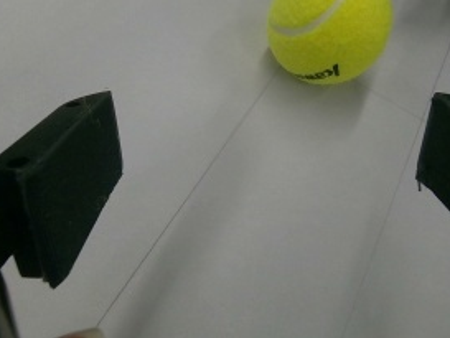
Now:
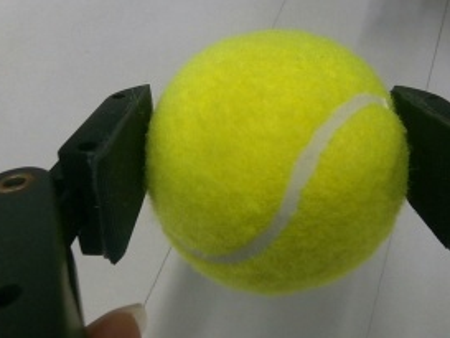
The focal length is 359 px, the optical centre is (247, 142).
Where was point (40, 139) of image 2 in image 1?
[144, 36]
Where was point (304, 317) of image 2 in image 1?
[334, 198]
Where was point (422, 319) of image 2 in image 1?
[427, 221]
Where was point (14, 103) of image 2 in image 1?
[127, 8]
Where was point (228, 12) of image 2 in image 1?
out of view
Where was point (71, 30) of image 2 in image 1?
out of view
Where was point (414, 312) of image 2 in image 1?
[421, 215]
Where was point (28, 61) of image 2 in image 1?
out of view
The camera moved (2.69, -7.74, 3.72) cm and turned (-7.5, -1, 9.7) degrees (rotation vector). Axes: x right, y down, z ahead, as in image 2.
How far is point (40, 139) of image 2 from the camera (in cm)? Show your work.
In image 1: (144, 36)
Lens distortion: small
With the camera's turn undone = (144, 36) rotated by (7.5, 1, -9.7) degrees = (125, 3)
Shift in y = 3 - 139 = -136 px
Pixels from centre = 3 - 142 = -139 px
Depth = (focal length * move down - pixels from centre * move ahead) / shift = (359 * (-7.74) - (-139) * 3.72) / (-136) = (-2778.66 - (-517.08)) / (-136) = -2261.58 / (-136) = 16.6 cm
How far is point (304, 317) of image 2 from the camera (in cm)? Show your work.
In image 1: (334, 198)
Lens distortion: small
With the camera's turn undone = (334, 198) rotated by (7.5, 1, -9.7) degrees = (344, 135)
Shift in y = 135 - 317 = -182 px
Pixels from centre = 135 - 142 = -7 px
Depth = (focal length * move down - pixels from centre * move ahead) / shift = (359 * (-7.74) - (-7) * 3.72) / (-182) = (-2778.66 - (-26.04)) / (-182) = -2752.62 / (-182) = 15.1 cm
